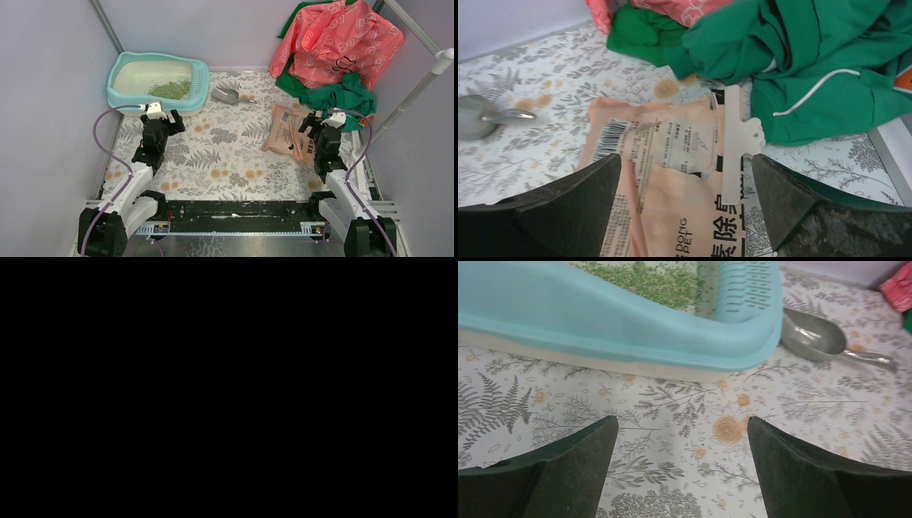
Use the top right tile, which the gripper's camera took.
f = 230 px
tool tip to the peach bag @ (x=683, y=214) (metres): 0.11
